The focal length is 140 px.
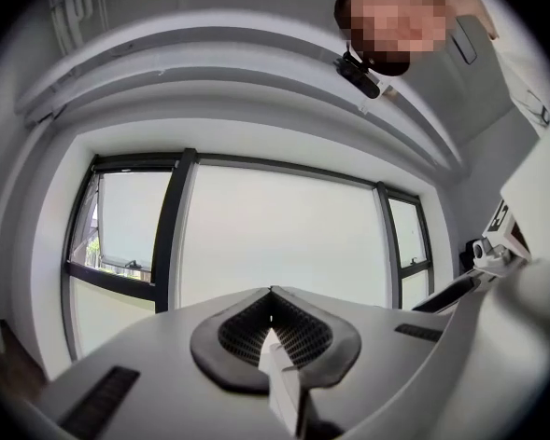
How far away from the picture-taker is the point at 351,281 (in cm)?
89.7

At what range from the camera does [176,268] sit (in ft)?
2.064

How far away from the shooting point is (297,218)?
3.042ft

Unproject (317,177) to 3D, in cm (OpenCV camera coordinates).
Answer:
(33.6, -33.9, 108.0)

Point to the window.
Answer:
(277, 234)

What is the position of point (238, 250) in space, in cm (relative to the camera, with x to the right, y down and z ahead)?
(-20.6, 17.4, 77.4)

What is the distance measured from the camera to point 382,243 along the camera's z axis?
1.075 m

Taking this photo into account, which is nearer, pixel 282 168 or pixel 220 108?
pixel 220 108

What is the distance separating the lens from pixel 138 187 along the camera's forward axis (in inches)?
28.28

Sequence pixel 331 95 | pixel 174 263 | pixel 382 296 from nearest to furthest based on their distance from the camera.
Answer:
pixel 174 263, pixel 331 95, pixel 382 296

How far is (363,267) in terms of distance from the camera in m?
0.956

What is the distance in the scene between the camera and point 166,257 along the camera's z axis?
581 mm

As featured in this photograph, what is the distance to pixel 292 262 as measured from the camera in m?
0.833

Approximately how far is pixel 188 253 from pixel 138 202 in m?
0.519

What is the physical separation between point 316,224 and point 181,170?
0.940 metres

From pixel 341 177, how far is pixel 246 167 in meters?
0.776

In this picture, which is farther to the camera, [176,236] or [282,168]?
[282,168]

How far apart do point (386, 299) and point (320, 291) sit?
703mm
